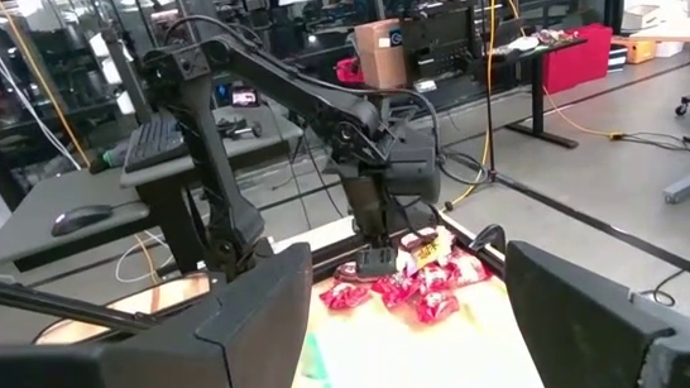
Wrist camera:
Question: Looking from the camera, how much further away is the surface at (x=283, y=18) than the surface at (x=415, y=303) in metres? Roughly is fine. Just the number.
Answer: 2.8

Question: Please tell me whether the surface at (x=111, y=272) or the surface at (x=478, y=127) is farther from the camera.
Answer: surface at (x=478, y=127)

Question: How far is the surface at (x=449, y=201) from me, looking through this camera in metres? Roughly is fine. Just the number.
Answer: 2.6

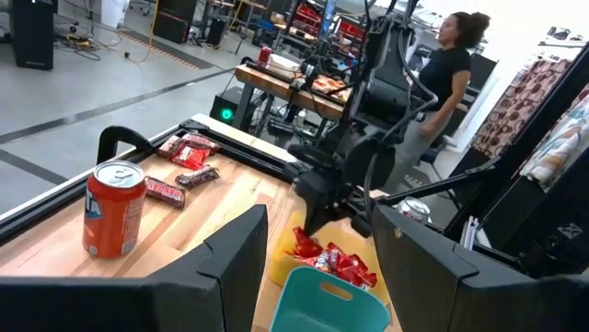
Question: Please tell me whether the surface at (x=22, y=44) or the surface at (x=496, y=316) is farther from the camera.
Answer: surface at (x=22, y=44)

Question: How far is the surface at (x=111, y=124) from me, looking through this camera in metres? Roughly is fine. Just the number.
Answer: 2.4

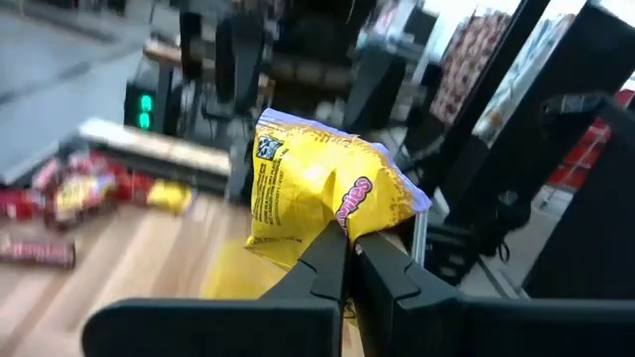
Question: Please tell me whether the surface at (x=489, y=148) or the surface at (x=304, y=18) is farther from the camera.
Answer: surface at (x=489, y=148)

Question: How far is the surface at (x=411, y=60) from me, looking through this camera in metres? Roughly is fine. Just the number.
Answer: 0.2

